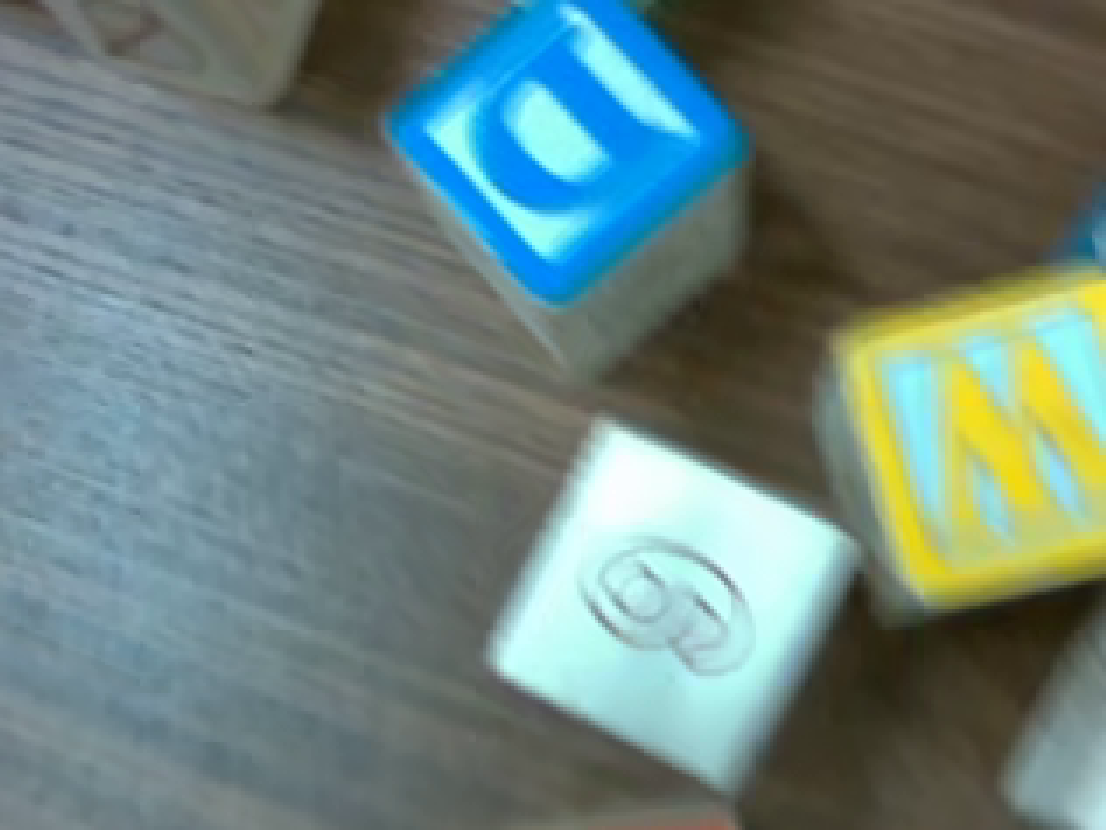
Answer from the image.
Edge to edge, the loose cubes spans 32 mm.
The distance between the lens and the loose cubes is 122 mm.
